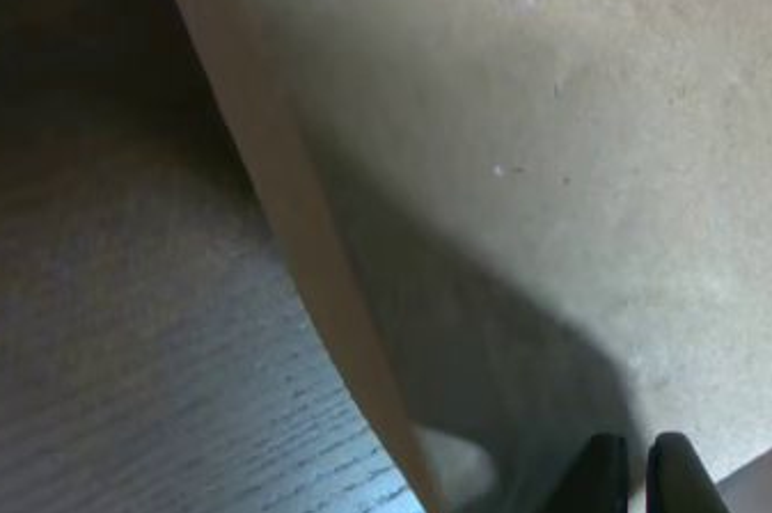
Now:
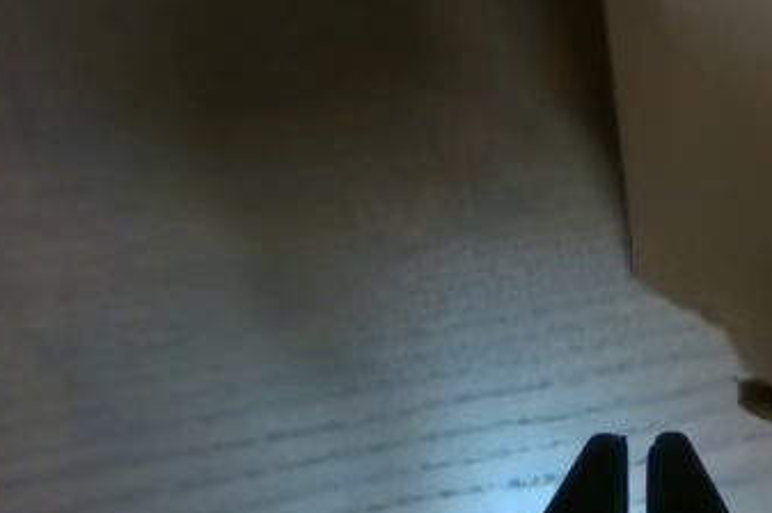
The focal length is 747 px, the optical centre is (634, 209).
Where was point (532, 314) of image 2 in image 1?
[302, 469]
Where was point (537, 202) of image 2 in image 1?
[274, 362]
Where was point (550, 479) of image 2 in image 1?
out of view
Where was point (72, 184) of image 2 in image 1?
out of view
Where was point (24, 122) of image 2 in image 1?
out of view
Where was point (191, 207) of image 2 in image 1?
out of view
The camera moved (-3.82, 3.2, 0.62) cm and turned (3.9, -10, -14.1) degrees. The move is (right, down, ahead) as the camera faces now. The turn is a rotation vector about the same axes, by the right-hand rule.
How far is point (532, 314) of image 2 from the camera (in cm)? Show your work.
Match in image 1: (302, 469)
Lens distortion: small
Without the rotation = (302, 469) rotated by (-3.9, 10, 14.1) degrees = (386, 437)
Parallax in x = 386 - 532 = -146 px
Pixels from centre = 386 - 634 = -248 px
Depth = (focal length * move right - pixels from centre * move ahead) / parallax = (747 * (-3.82) - (-248) * 0.62) / (-146) = (-2853.54 - (-153.76)) / (-146) = -2699.78 / (-146) = 18.5 cm
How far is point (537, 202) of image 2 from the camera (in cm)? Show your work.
Match in image 1: (274, 362)
Lens distortion: small
Without the rotation = (274, 362) rotated by (-3.9, 10, 14.1) degrees = (389, 331)
Parallax in x = 389 - 537 = -148 px
Pixels from centre = 389 - 634 = -245 px
Depth = (focal length * move right - pixels from centre * move ahead) / parallax = (747 * (-3.82) - (-245) * 0.62) / (-148) = (-2853.54 - (-151.9)) / (-148) = -2701.64 / (-148) = 18.3 cm
